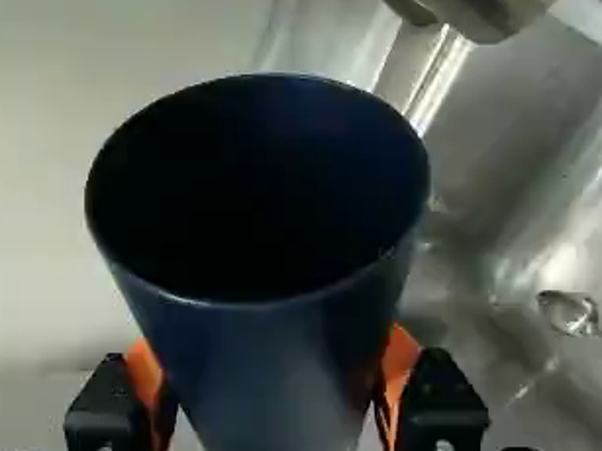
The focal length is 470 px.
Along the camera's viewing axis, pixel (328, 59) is 48.3 centimeters out.
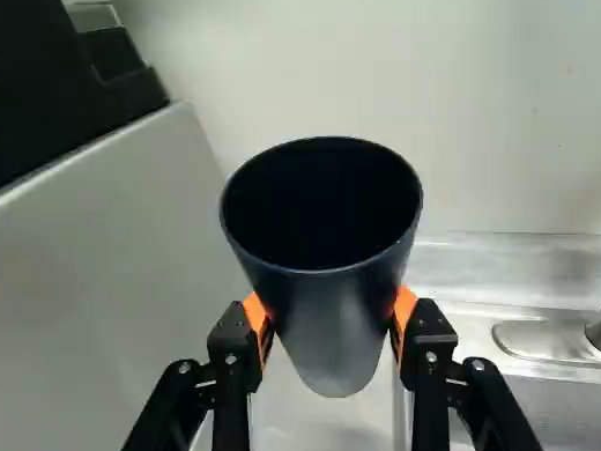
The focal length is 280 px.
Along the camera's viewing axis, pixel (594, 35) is 22.8 centimeters out.
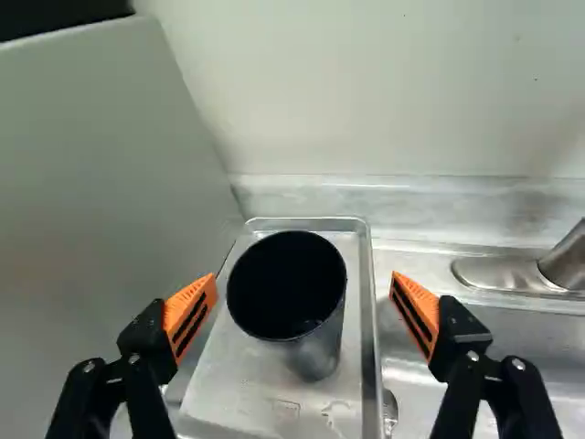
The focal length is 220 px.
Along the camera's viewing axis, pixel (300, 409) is 23.5 centimeters out.
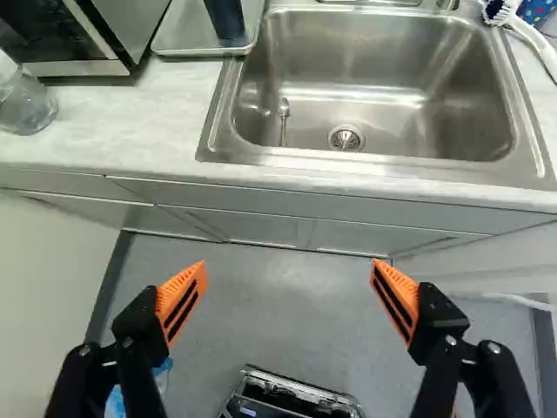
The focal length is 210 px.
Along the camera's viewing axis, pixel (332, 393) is 97.2 centimeters out.
